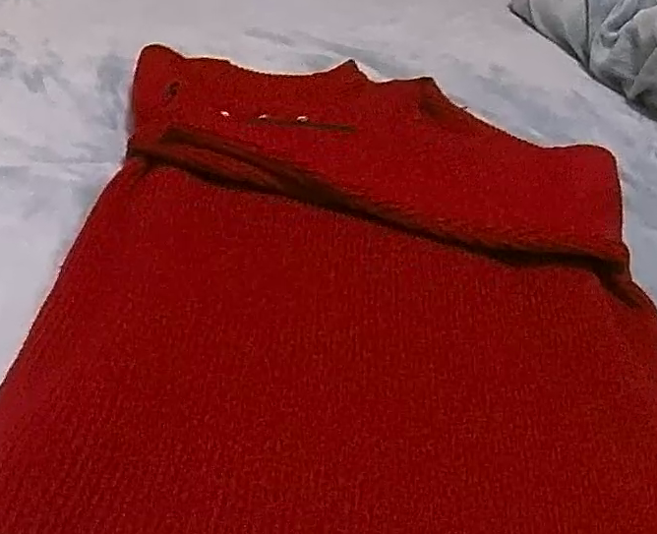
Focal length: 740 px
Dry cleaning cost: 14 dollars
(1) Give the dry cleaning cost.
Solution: 14 dollars
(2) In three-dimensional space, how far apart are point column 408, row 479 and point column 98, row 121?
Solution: approximately 0.419 meters
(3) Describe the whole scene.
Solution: A red ribbed knit garment is laid out on a pale blue and white patterned fabric surface, with part of it folded across near the top. A bunched-up bluish-grey cloth is in the top right corner.
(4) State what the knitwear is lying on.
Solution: The knitwear is lying on a pale blue and white patterned fabric surface.
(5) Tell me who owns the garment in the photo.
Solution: The photo can't show who owns the garment.
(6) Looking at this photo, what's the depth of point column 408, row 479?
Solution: approximately 0.394 meters
